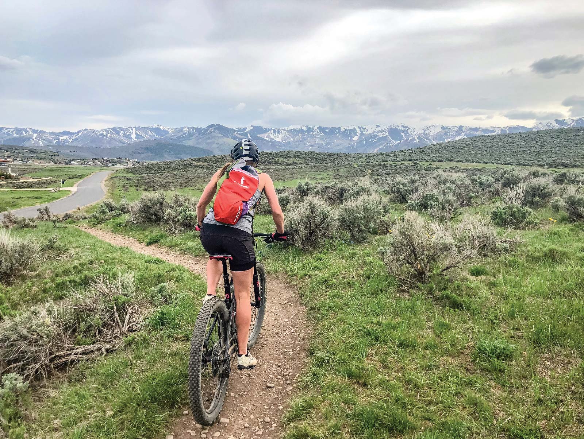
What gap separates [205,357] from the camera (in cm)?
299

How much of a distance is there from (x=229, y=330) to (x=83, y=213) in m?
25.7

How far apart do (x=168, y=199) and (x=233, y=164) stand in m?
12.8

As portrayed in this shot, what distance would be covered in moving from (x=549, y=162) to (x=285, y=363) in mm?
53595

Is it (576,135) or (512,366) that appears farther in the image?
(576,135)

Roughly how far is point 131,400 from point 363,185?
16827mm

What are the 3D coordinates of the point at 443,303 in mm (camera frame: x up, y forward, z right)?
(-1488, 4961, 2682)

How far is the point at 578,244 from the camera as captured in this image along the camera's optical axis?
22.8ft

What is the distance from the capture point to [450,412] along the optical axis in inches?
116

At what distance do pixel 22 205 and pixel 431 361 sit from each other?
1669 inches

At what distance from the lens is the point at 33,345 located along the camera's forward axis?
369cm

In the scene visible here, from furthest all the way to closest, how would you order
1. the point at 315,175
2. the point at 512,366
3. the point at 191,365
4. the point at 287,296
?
1. the point at 315,175
2. the point at 287,296
3. the point at 512,366
4. the point at 191,365

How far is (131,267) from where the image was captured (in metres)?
7.68

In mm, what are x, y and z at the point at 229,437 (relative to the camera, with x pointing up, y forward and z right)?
(-2376, 3057, -682)

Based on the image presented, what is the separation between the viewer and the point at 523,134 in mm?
74625

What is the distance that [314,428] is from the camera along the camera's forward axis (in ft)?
9.61

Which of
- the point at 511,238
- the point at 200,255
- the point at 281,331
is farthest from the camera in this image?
the point at 200,255

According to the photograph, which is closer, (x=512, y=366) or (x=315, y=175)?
(x=512, y=366)

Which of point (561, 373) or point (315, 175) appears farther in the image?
point (315, 175)

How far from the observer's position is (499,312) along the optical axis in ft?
14.6

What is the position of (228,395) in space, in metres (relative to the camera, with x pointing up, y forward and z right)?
(-2.27, 3.60, -0.81)

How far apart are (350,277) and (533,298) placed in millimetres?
3231

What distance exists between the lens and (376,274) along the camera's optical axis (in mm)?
6293
